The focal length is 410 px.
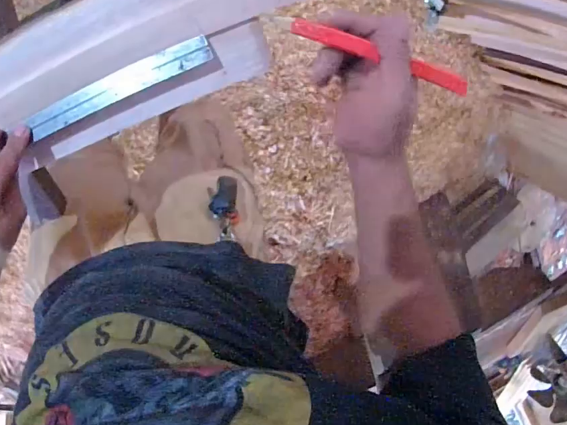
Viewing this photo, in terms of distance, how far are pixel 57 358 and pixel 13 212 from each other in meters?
0.159

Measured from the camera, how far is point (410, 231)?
35.1 centimetres

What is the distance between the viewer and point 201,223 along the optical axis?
1.774 feet

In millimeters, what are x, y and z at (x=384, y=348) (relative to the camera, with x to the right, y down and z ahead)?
(104, 135, 388)

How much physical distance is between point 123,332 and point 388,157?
242 millimetres

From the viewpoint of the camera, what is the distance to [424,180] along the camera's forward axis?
1.480 m

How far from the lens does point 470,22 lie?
46.56 inches

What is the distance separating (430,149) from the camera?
1.433 m

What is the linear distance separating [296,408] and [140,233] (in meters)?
0.358

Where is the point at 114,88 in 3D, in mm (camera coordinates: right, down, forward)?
(-148, -110, 333)

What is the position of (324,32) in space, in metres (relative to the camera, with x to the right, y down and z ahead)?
(0.035, -0.135, 0.292)

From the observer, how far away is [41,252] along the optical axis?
1.730 ft

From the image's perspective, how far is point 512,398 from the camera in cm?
297.0

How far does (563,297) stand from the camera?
144.1 cm

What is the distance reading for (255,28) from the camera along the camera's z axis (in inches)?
13.91
